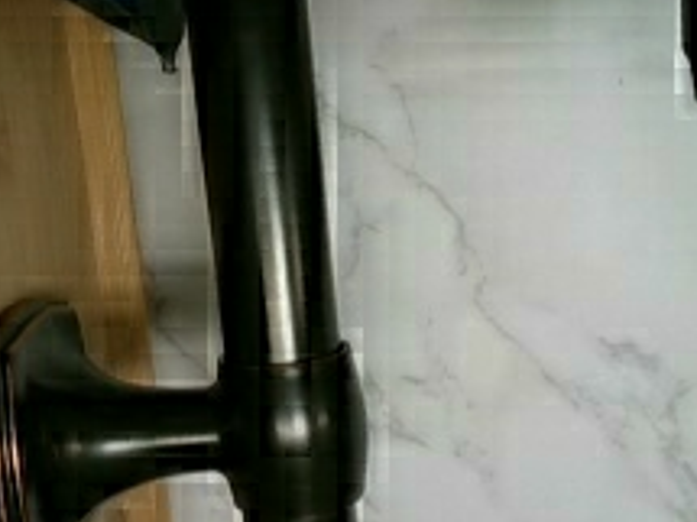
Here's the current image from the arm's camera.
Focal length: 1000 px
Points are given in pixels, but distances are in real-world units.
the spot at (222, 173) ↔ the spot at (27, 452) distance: 0.058 meters
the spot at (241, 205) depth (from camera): 0.173 meters
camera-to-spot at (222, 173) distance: 0.173 meters
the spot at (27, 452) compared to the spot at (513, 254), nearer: The spot at (27, 452)
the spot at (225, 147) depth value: 0.172 meters
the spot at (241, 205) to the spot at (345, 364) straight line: 0.034 meters
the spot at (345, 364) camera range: 0.180 meters
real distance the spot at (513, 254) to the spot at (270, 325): 0.107 meters
